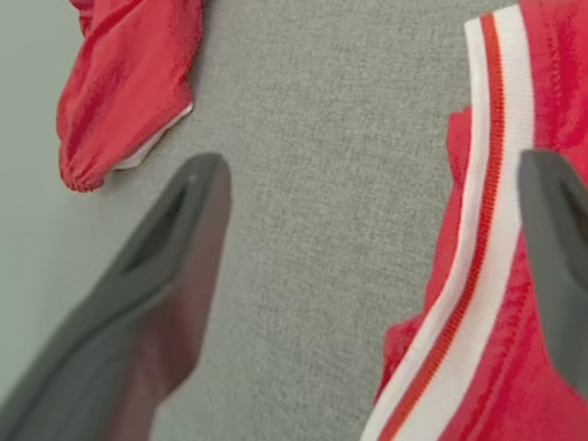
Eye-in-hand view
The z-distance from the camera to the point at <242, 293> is 31.0 centimeters.
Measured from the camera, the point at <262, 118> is 32.6 centimeters away.
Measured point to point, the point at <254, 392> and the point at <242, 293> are 4.0 centimeters apart.
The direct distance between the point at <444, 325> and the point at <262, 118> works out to 16.7 centimeters.
